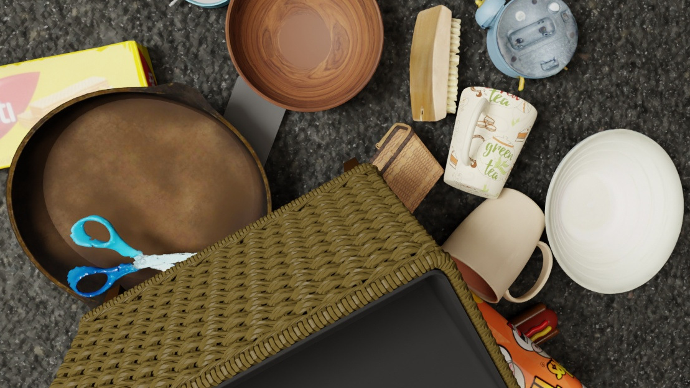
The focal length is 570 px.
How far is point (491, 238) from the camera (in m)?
0.568
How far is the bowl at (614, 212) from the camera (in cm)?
63.2
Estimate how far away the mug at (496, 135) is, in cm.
57.4
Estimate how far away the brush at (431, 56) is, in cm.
60.1
